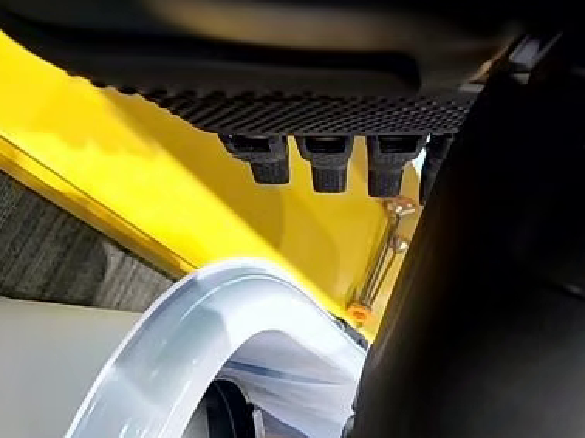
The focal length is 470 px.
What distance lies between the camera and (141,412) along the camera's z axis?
185 mm

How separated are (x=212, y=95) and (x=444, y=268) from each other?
4.6 cm

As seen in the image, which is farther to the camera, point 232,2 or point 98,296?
point 98,296

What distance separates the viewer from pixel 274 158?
0.474 ft

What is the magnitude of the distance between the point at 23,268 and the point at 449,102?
65.1cm

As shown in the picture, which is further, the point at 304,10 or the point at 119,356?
the point at 119,356

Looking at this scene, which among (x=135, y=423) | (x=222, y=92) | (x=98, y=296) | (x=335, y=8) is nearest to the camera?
(x=335, y=8)

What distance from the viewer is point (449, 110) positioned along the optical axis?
7.6 cm

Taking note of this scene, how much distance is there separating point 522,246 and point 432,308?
1.7cm

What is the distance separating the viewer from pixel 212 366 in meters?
0.208

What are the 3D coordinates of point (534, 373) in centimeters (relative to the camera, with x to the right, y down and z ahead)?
(3.2, 2.0, 5.7)

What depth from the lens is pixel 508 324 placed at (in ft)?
0.185

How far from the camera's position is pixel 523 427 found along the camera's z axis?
0.062m

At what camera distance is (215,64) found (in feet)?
0.196

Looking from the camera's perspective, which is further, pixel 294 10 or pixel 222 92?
pixel 222 92

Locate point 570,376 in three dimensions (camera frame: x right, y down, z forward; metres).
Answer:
(0.036, 0.021, 0.056)

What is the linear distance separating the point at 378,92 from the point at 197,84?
0.024 m

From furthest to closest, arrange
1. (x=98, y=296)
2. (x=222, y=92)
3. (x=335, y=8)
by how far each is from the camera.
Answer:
(x=98, y=296)
(x=222, y=92)
(x=335, y=8)

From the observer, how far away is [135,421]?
0.183 metres

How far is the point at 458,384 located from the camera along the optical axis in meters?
0.063

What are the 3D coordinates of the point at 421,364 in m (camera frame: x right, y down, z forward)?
(0.019, 0.022, 0.066)

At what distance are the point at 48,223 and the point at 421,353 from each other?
0.649 m
